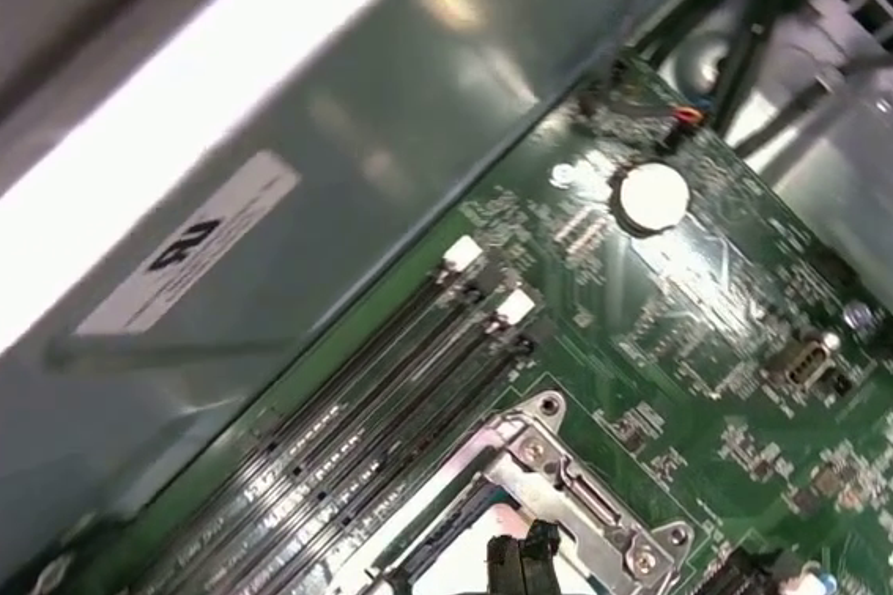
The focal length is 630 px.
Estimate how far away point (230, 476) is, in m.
0.184
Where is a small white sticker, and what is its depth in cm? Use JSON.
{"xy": [166, 276], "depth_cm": 7.8}
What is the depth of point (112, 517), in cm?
18.0
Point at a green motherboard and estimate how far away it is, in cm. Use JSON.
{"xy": [752, 402], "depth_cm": 19.2}
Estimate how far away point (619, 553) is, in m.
0.183
